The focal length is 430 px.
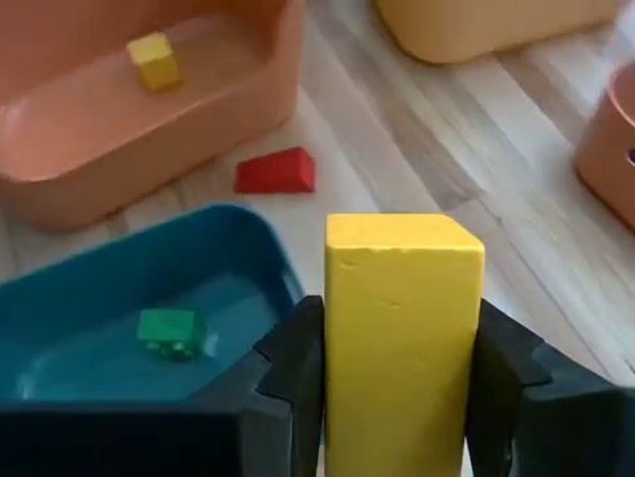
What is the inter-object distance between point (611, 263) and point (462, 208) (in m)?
0.115

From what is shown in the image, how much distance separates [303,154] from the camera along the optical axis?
0.341m

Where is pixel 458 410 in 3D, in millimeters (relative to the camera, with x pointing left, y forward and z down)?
(-28, 83, 33)

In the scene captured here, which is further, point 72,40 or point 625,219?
point 72,40

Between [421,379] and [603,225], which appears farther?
[603,225]

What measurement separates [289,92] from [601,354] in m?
0.295

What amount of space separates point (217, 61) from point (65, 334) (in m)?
0.271

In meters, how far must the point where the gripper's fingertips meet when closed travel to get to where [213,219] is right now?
0.169

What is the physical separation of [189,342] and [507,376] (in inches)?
9.21

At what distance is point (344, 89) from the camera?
0.394 metres

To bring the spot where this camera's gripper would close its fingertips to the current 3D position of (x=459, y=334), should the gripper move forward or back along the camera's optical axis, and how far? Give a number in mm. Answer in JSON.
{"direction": "back", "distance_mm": 28}

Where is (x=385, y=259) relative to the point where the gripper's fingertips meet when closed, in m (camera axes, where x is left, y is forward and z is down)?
(0.002, -0.030, -0.016)

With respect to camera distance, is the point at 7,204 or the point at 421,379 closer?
the point at 421,379

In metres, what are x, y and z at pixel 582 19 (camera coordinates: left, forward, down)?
(-0.251, 0.397, -0.207)

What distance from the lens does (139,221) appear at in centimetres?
34.4

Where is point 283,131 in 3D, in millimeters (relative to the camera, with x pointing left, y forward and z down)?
(29, 376, -92)

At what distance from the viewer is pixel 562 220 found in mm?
326

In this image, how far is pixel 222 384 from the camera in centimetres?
6.4

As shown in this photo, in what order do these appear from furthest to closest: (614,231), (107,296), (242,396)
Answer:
(614,231) > (107,296) > (242,396)

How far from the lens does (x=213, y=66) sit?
0.409 m

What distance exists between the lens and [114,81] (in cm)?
40.3

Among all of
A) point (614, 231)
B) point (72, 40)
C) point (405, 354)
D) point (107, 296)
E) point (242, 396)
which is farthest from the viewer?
point (72, 40)

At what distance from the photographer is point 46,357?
293 millimetres

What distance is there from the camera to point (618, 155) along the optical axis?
0.287 meters

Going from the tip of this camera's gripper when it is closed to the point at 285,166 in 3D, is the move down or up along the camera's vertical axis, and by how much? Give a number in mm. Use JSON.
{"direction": "up", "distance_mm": 75}

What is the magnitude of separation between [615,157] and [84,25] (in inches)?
17.47

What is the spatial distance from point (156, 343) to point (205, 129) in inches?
5.94
